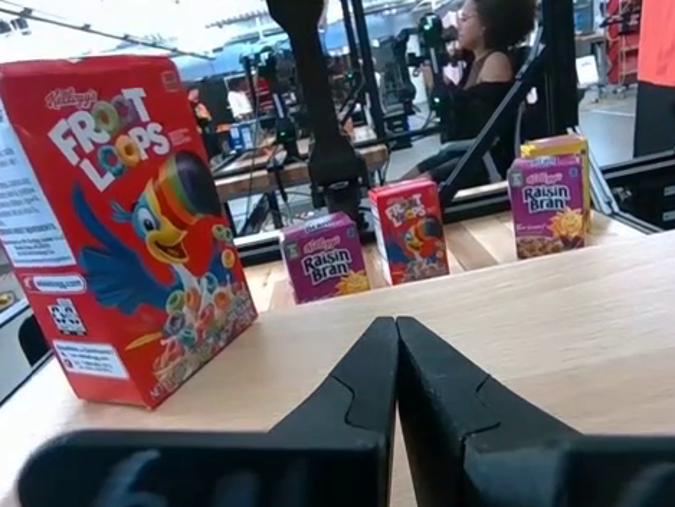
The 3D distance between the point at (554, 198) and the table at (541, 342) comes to 40 centimeters.
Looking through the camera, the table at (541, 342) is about 15 centimeters away.
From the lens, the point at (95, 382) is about 19 centimeters away.
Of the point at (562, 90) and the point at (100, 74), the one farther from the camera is the point at (562, 90).
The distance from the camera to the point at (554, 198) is 50 centimeters.
